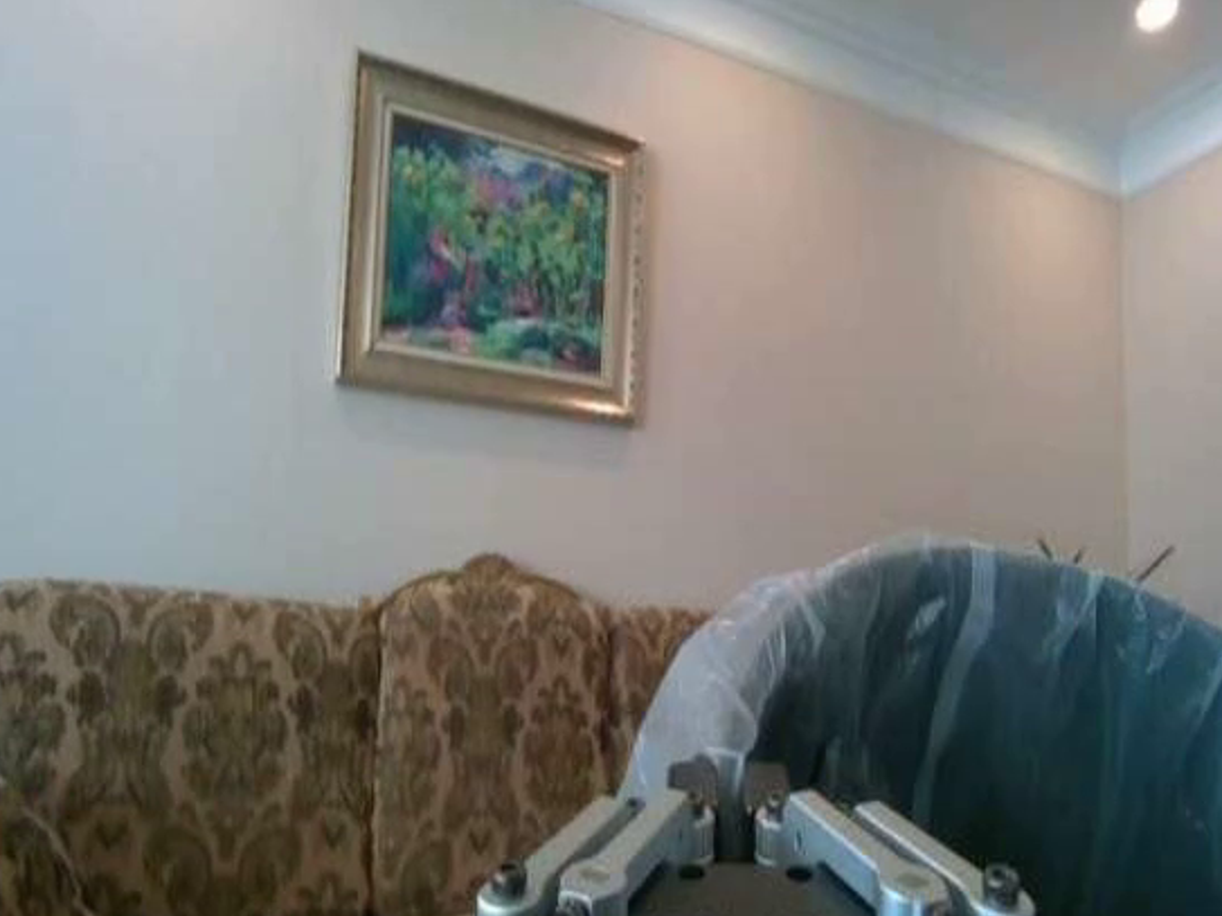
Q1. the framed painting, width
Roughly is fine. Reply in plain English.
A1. Edge to edge, the framed painting spans 0.8 m.

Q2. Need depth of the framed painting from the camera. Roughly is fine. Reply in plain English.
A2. Seen from the camera, the framed painting lies at a depth of 2.0 m.

